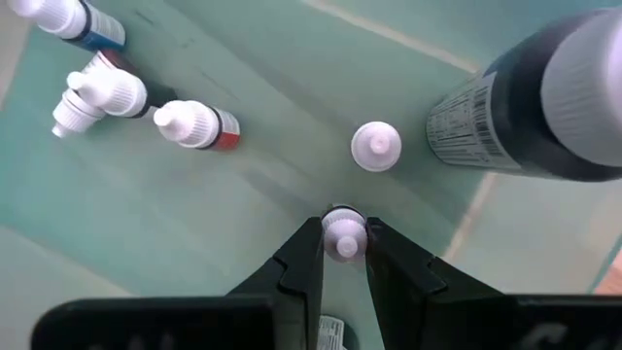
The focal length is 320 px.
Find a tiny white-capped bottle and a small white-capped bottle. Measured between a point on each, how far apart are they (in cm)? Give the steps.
Tiny white-capped bottle: at (68, 18), depth ≈ 12.6 cm
Small white-capped bottle: at (197, 125), depth ≈ 11.5 cm
Offset in the image plane ≈ 7.2 cm
Depth offset = 12.6 - 11.5 = 1.1 cm
Straight-line distance = √(offset in the image plane² + depth offset²) = √(7.2² + 1.1²) = 7.3 cm
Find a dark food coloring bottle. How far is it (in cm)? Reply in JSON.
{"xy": [528, 122], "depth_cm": 6.3}
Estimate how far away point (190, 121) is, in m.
0.11
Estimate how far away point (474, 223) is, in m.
0.14
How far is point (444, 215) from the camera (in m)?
0.14
